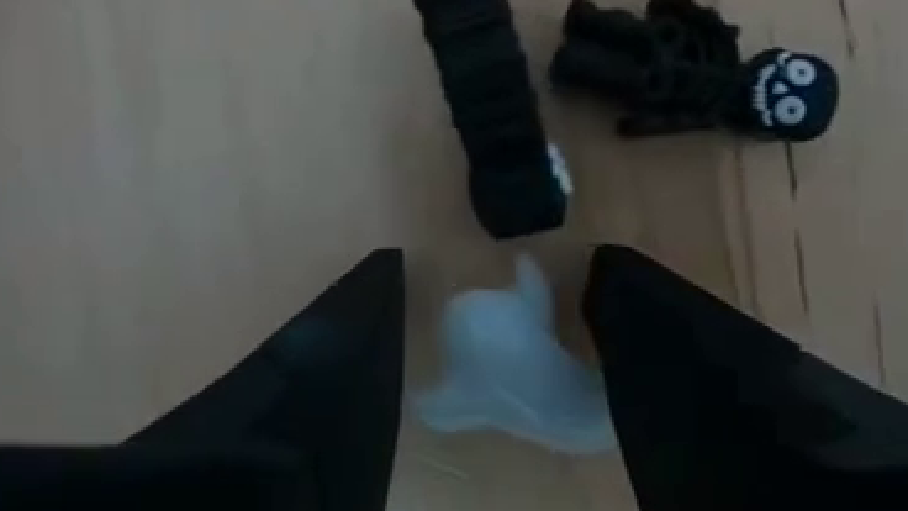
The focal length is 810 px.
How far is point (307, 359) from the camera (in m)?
0.072
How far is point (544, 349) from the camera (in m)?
0.107
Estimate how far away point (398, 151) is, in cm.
11.1
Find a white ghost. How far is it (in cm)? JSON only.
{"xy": [519, 388], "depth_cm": 10.6}
